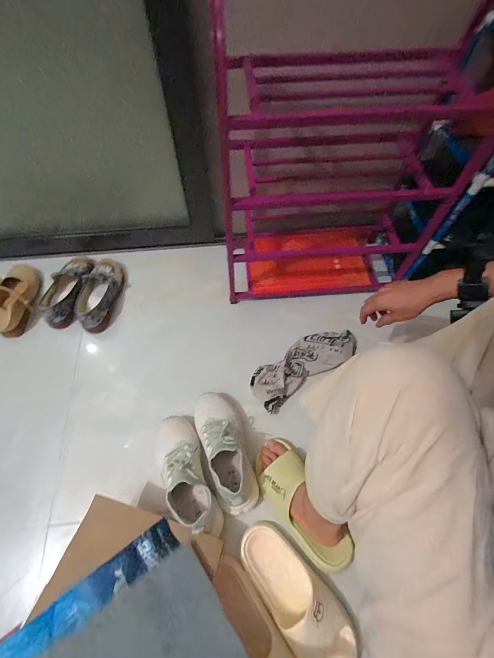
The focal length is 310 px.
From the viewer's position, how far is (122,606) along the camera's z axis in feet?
1.589

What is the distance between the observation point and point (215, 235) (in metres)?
1.013

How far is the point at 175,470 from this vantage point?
597 millimetres

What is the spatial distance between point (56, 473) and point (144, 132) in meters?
0.835

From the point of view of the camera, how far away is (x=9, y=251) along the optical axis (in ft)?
3.354

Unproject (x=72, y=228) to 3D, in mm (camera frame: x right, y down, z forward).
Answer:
(-562, -325, 990)

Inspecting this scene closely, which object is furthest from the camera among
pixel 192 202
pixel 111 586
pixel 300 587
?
pixel 192 202

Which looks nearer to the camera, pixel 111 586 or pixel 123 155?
pixel 111 586

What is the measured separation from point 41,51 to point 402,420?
0.922 metres

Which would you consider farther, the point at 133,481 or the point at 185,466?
the point at 133,481

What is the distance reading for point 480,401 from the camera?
35.8cm

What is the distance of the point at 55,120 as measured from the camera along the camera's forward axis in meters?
0.759

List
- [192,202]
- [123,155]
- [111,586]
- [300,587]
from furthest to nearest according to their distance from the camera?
[192,202], [123,155], [300,587], [111,586]

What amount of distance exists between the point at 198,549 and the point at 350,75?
0.889 metres

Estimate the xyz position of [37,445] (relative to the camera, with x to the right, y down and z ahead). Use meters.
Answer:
(-0.519, 0.289, 0.763)

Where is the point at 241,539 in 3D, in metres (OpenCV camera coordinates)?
(-0.011, 0.433, 0.631)

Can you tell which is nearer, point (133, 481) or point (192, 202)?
point (133, 481)

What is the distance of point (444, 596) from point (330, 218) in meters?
0.819

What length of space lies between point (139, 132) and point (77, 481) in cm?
84.3

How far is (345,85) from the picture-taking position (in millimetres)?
577

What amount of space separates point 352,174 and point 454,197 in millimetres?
261

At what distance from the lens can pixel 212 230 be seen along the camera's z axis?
3.263 ft

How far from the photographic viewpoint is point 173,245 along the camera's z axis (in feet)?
3.366
